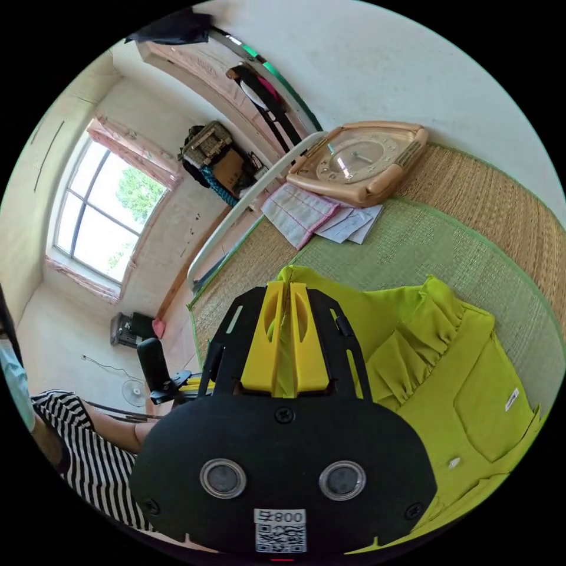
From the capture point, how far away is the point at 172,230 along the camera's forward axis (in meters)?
2.323

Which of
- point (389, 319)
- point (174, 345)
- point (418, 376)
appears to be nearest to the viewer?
point (418, 376)

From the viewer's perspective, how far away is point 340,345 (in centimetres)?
7.4

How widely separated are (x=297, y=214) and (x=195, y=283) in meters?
0.562

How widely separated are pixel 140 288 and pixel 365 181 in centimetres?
388.7

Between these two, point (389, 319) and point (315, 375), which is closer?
point (315, 375)

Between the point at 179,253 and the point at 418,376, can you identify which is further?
the point at 179,253

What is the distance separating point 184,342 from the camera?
2.182 m

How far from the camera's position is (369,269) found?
0.983 ft

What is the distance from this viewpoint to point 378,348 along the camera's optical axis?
21.9cm

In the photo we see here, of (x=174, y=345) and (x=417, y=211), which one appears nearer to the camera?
(x=417, y=211)

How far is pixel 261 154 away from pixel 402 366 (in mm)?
1958

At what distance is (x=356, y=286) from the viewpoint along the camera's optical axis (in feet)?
0.998

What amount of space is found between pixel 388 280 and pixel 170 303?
394.9 cm

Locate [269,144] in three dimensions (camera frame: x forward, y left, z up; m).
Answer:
(1.265, 0.155, 1.397)

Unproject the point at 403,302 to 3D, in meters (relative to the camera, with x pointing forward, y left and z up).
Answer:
(0.234, -0.198, -0.025)

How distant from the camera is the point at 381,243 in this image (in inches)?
11.82

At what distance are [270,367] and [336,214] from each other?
0.418 meters

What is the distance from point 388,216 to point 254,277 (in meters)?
0.406

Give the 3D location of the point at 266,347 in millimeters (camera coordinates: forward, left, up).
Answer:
(72, 9, -28)

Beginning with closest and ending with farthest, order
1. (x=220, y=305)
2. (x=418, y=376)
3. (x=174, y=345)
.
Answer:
1. (x=418, y=376)
2. (x=220, y=305)
3. (x=174, y=345)

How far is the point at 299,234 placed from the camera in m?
0.440

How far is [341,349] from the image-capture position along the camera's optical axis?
0.072m
